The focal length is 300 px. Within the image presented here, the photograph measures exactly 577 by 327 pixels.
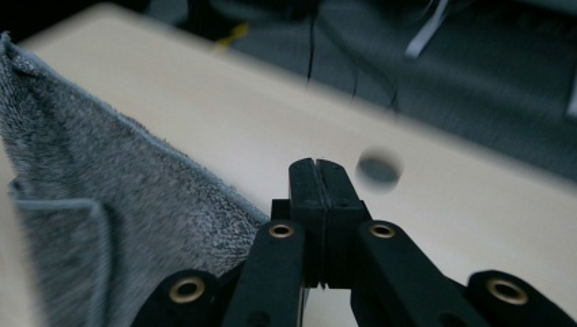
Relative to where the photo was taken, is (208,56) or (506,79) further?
(506,79)

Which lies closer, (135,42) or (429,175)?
(429,175)

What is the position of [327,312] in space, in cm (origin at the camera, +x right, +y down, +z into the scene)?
(3.4, 12.9, 25.4)

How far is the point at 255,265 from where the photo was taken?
0.206 ft

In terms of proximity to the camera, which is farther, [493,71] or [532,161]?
[493,71]

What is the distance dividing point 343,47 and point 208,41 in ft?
2.353

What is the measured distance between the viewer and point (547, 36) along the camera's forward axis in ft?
5.672

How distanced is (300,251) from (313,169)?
0.168 ft

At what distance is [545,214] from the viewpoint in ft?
1.035

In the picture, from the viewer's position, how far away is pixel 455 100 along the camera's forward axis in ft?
4.479

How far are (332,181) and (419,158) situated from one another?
0.974ft

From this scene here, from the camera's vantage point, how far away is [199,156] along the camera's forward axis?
0.350 metres

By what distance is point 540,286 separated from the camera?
270mm

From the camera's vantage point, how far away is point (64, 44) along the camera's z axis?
479 mm

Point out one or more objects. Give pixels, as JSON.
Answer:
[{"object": "towel", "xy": [101, 205]}]

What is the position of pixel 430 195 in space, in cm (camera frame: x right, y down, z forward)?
(15.7, 3.6, 32.5)

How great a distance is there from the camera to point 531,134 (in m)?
1.256

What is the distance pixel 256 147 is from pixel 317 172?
0.252 m
